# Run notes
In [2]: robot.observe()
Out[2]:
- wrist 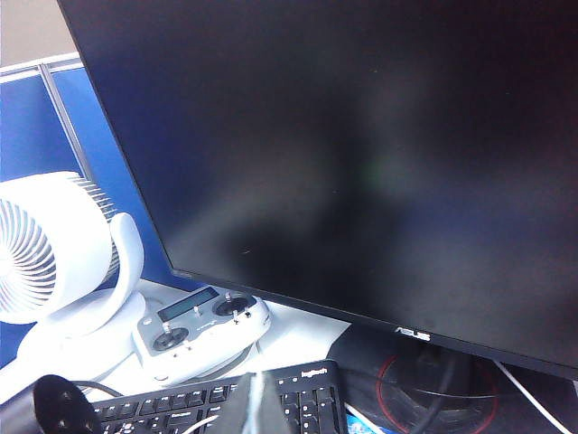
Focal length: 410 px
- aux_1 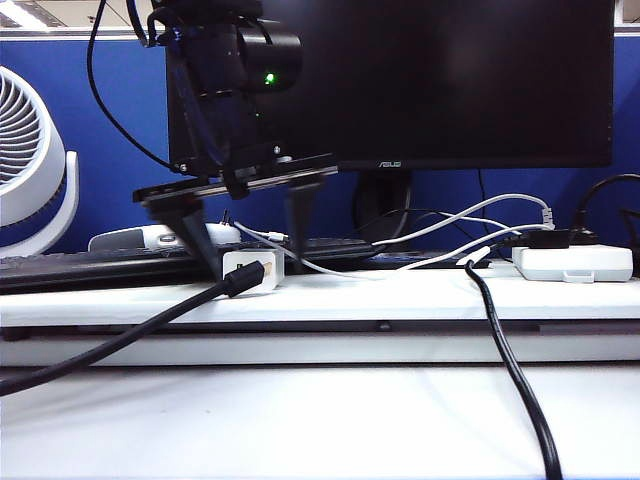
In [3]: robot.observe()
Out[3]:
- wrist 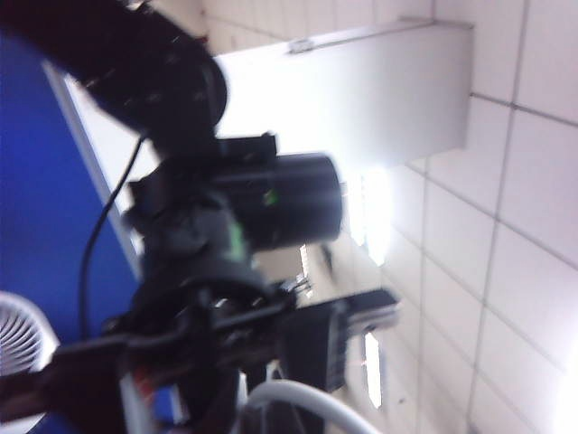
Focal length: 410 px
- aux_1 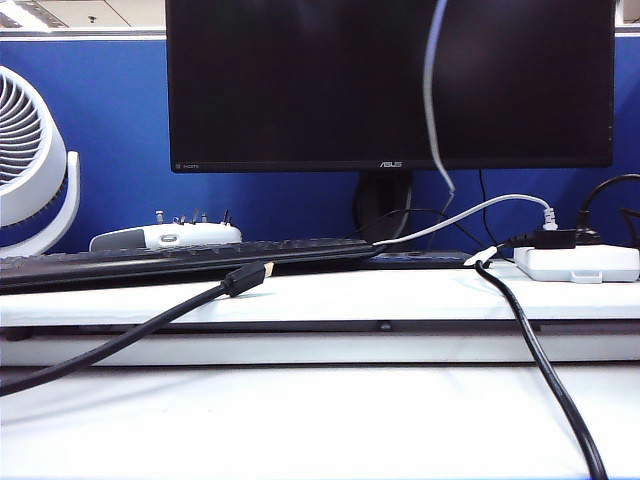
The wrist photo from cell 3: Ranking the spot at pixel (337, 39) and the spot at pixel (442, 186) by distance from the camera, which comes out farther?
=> the spot at pixel (442, 186)
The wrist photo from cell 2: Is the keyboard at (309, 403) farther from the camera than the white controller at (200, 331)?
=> no
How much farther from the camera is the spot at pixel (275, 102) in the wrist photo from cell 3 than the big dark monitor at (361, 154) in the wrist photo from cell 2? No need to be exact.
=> 1434 millimeters
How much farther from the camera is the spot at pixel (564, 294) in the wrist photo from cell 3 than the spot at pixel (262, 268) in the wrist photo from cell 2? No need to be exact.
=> 1282 millimeters
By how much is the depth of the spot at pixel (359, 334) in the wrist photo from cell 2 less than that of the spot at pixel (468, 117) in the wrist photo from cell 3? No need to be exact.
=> 1418 millimeters
